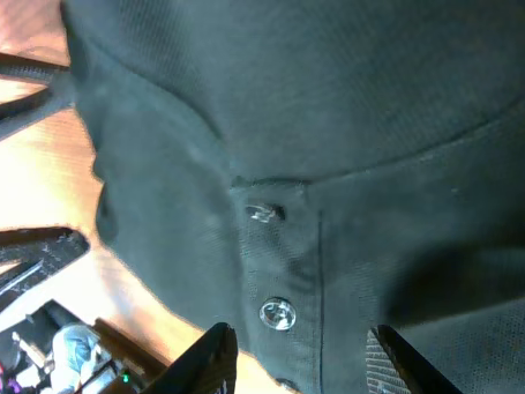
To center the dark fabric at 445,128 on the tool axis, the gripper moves 3 cm to the right and 5 cm up.
